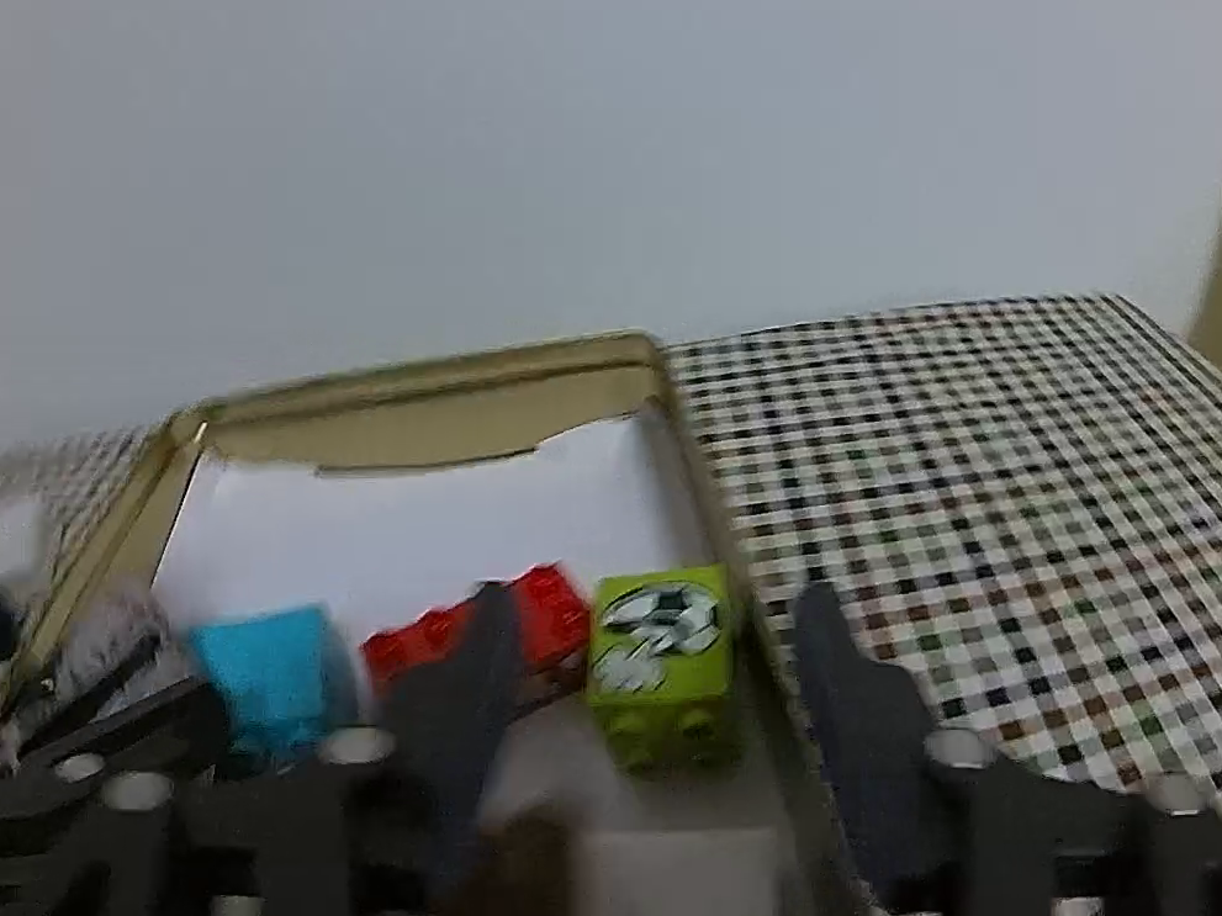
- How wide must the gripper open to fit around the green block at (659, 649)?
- 3.1 cm wide.
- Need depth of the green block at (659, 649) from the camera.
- Its depth is about 16.0 cm.
